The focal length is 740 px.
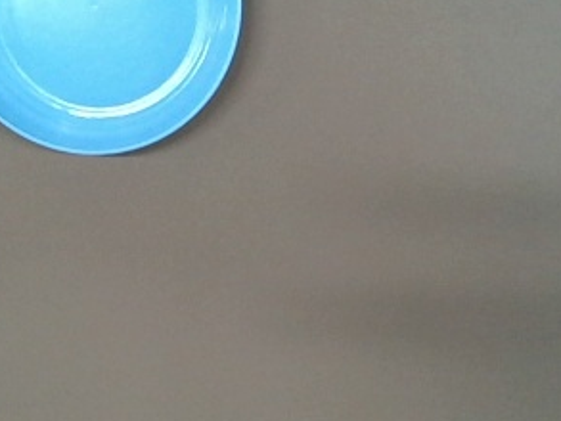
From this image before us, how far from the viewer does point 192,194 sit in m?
0.528

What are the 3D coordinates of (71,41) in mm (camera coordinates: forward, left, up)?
(490, 142, 115)

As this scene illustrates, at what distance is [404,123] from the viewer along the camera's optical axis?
1.717 ft

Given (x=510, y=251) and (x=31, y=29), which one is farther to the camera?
(x=510, y=251)

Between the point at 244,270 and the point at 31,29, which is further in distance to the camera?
the point at 244,270

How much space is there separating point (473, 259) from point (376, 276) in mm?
72

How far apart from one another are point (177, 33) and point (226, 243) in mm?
153

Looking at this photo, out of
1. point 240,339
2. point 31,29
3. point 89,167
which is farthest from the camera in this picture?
point 240,339

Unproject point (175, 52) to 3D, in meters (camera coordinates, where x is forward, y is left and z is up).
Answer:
(0.495, 0.072, 0.107)

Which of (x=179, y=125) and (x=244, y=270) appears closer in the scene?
(x=179, y=125)

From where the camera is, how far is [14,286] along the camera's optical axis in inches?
21.19

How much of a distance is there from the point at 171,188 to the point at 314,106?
117 millimetres

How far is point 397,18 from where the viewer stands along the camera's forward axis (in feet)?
1.660

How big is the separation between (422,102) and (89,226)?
0.252 meters

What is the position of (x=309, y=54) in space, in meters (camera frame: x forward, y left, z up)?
(0.509, -0.019, 0.107)

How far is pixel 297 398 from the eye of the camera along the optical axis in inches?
22.48

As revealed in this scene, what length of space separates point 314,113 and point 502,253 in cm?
17.1

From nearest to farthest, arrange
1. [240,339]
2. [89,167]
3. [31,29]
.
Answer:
1. [31,29]
2. [89,167]
3. [240,339]

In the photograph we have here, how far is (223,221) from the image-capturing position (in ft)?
1.752

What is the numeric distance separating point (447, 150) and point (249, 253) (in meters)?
0.158

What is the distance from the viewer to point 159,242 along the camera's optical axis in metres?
0.536

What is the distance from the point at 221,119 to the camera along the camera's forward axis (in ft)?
1.695

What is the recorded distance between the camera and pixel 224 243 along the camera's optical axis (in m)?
0.538
